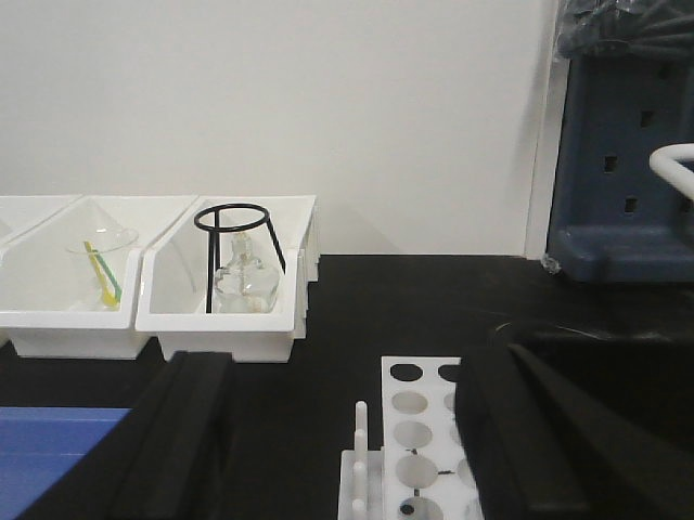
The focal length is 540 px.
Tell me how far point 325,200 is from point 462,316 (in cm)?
26.1

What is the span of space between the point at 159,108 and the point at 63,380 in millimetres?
375

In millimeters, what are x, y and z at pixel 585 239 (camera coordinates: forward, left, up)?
(690, -304, 5)

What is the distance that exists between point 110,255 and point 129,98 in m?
0.258

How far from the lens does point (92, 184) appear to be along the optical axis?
30.69 inches

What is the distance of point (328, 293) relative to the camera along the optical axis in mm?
682

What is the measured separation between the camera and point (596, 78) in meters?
0.643

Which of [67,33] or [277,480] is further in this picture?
[67,33]

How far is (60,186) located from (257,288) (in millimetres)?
392

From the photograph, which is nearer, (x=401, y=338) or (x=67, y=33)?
(x=401, y=338)

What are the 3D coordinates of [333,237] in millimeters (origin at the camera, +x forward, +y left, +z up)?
(784, 20, 9)

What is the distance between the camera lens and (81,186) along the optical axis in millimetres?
782

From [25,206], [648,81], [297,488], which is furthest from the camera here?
[25,206]

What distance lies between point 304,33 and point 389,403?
0.502 meters

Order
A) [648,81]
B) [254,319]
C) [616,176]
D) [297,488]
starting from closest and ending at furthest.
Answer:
[297,488] < [254,319] < [648,81] < [616,176]

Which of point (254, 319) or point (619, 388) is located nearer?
point (254, 319)

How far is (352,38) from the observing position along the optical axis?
675 mm

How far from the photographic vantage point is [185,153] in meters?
0.750

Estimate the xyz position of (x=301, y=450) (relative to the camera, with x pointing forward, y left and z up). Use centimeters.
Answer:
(44.1, 3.7, -16.9)

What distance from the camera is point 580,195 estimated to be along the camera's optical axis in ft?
2.301

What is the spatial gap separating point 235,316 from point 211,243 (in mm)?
89

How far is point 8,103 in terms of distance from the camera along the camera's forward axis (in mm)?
741

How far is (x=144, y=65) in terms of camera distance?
707 mm
